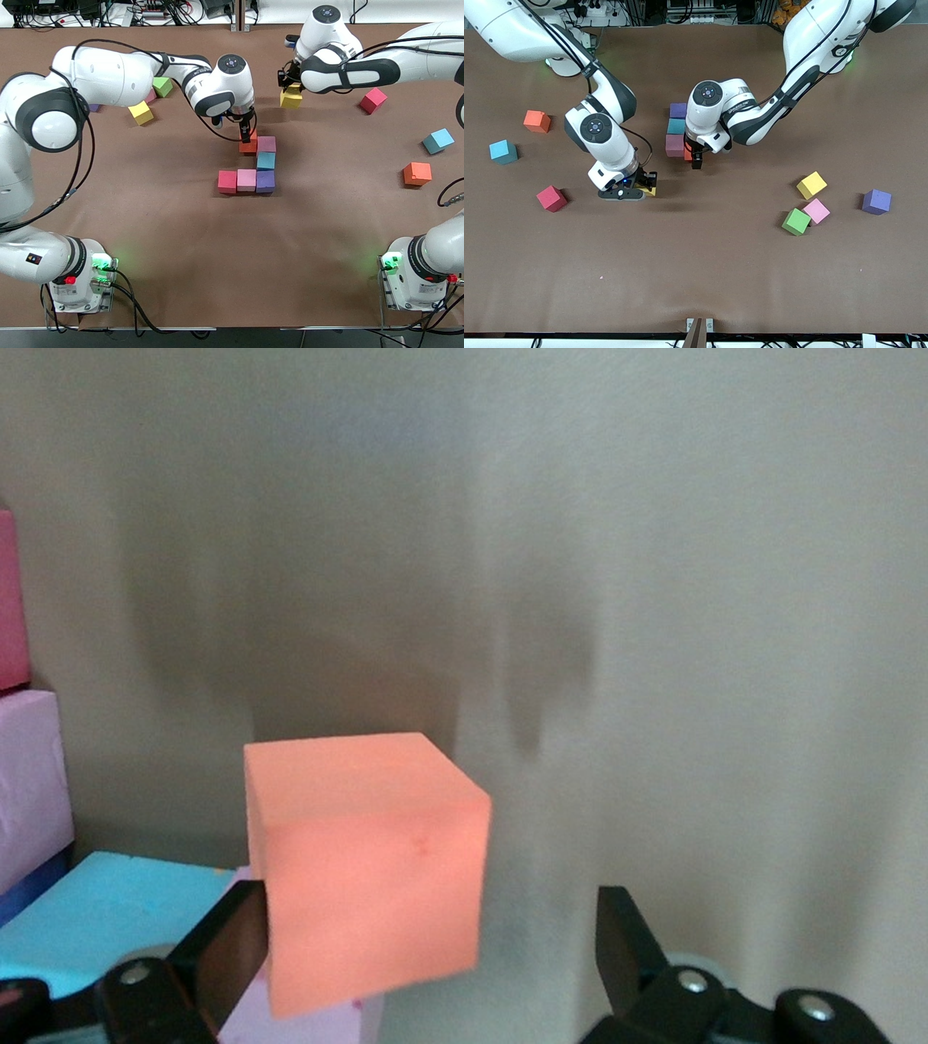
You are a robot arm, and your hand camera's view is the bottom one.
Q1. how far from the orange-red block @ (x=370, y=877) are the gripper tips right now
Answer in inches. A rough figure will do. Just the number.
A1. 1

